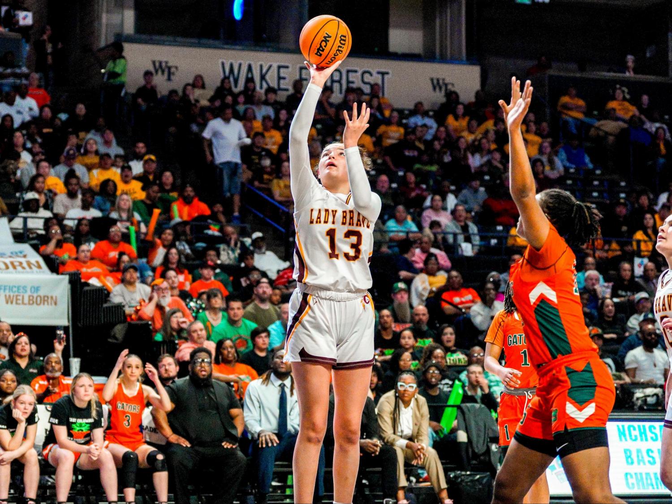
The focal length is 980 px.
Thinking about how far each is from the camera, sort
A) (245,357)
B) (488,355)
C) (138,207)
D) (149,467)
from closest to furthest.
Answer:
1. (488,355)
2. (149,467)
3. (245,357)
4. (138,207)

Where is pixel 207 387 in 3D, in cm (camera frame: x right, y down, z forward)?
(-135, 142, 1027)

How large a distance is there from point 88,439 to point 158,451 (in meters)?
0.70

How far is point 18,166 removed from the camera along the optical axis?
1495 centimetres

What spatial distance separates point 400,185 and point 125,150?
204 inches

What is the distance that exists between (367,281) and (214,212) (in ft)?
36.2

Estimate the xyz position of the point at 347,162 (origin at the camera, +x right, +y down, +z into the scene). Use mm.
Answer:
(61, -476, 5227)

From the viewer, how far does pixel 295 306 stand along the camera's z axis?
536 centimetres

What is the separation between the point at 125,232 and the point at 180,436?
5016 mm

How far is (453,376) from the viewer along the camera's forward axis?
474 inches

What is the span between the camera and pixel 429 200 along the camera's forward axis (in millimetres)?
17516

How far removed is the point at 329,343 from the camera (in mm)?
5195

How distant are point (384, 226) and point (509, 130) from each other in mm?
11860

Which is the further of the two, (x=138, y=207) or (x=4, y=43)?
(x=4, y=43)

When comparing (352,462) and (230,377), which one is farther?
(230,377)

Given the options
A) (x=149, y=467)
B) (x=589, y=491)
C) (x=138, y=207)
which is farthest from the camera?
(x=138, y=207)

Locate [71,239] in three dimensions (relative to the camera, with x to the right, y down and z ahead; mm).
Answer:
(-3685, -168, 13633)

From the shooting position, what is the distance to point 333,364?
5.25 m

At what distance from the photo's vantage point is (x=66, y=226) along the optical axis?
13.7 meters

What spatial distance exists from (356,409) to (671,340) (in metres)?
2.09

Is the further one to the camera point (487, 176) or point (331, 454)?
point (487, 176)

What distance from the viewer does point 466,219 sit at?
57.2 ft

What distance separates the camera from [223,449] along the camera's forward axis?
9969 mm
